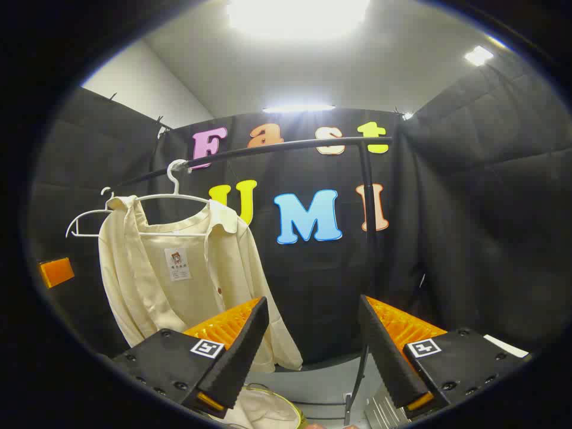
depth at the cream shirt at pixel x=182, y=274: 36.3 centimeters
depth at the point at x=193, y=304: 36.3 centimeters
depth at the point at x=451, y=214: 63.0 centimeters
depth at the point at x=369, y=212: 30.0 centimeters
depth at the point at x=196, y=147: 106.1 centimeters
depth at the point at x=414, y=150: 88.2 centimeters
